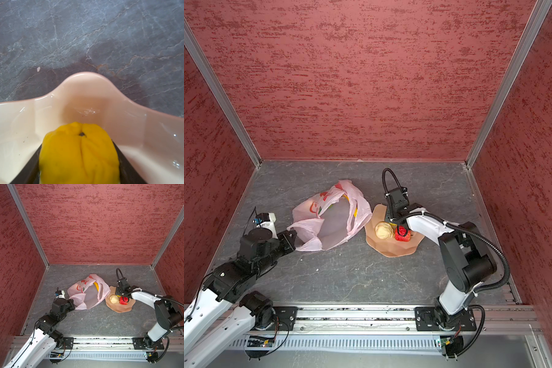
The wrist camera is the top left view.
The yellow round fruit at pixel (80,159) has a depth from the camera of 65 millimetres.
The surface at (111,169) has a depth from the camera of 69 millimetres.
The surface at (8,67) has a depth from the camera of 152 millimetres.
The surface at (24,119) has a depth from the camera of 101 millimetres.
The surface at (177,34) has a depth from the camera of 155 millimetres.
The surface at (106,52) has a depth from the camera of 154 millimetres.
